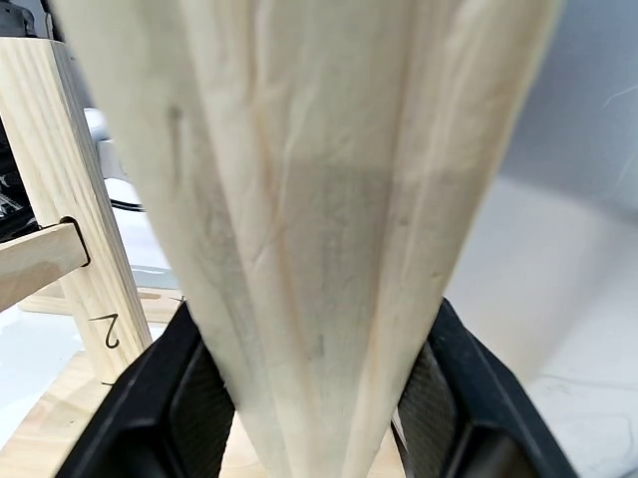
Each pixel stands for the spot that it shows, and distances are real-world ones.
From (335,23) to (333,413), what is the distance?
0.273 feet

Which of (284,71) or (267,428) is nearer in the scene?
(284,71)

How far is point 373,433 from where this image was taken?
0.08 meters

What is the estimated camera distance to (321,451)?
3.29 inches

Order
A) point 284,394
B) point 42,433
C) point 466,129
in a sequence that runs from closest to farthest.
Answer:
point 466,129
point 284,394
point 42,433

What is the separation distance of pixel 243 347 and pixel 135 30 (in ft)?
0.22

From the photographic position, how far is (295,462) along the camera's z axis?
86 millimetres

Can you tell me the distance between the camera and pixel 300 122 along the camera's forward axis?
52 mm

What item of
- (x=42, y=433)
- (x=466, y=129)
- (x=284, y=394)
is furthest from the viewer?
(x=42, y=433)

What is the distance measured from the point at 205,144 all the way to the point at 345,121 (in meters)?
0.02

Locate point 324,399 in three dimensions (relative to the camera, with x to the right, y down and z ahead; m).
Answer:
(0.001, 0.033, 0.071)

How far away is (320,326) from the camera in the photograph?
2.50 inches

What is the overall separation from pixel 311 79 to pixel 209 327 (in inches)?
1.99

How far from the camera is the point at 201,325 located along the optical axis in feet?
0.20

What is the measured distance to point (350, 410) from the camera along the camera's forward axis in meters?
0.07

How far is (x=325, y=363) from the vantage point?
0.213ft

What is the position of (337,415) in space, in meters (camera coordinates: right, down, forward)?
(0.005, 0.038, 0.074)

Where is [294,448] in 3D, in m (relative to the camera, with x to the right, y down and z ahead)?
(-0.007, 0.051, 0.082)

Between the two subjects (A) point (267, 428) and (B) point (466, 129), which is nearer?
(B) point (466, 129)

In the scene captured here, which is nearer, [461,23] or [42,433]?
[461,23]

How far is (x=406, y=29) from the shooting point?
59mm
